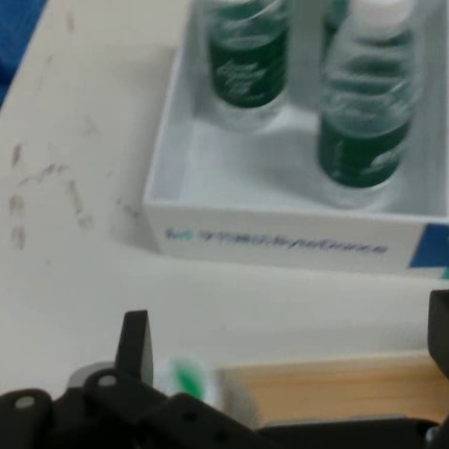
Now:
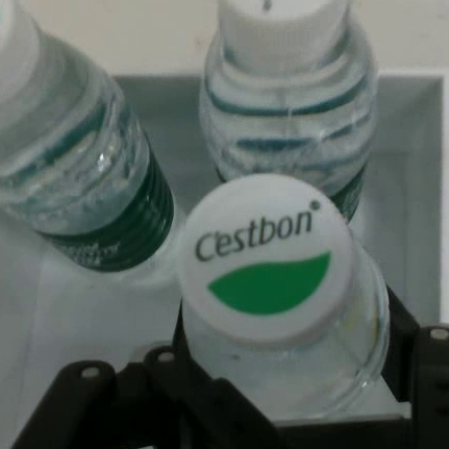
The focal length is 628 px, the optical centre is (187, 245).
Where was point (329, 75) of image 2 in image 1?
out of view
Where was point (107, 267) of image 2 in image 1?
[247, 100]
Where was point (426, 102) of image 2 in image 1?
[440, 12]
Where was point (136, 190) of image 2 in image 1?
[284, 28]
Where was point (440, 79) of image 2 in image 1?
out of view
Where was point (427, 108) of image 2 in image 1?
[441, 16]
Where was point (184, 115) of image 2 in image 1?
[296, 25]
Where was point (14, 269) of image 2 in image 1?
[186, 108]
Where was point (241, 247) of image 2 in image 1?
out of view
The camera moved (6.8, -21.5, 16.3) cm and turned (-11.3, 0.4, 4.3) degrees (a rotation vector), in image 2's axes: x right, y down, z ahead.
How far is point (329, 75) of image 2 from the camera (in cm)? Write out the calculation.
Same point in image 1: out of view, so can't triangulate
Estimated depth ~ 17.8 cm
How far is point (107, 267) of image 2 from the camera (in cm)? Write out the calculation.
Same point in image 1: (247, 100)
Lens distortion: small
Corrected for the turn = (247, 100) rotated by (11.3, -0.4, -4.3) degrees = (230, -43)
Disparity in y = -43 - 267 = -310 px
Pixels from centre = -43 - 245 = -288 px
Depth = (focal length * move down - pixels from centre * move ahead) / disparity = (628 * (-21.5) - (-288) * 16.3) / (-310) = (-13502 - (-4694.4)) / (-310) = -8807.6 / (-310) = 28.4 cm
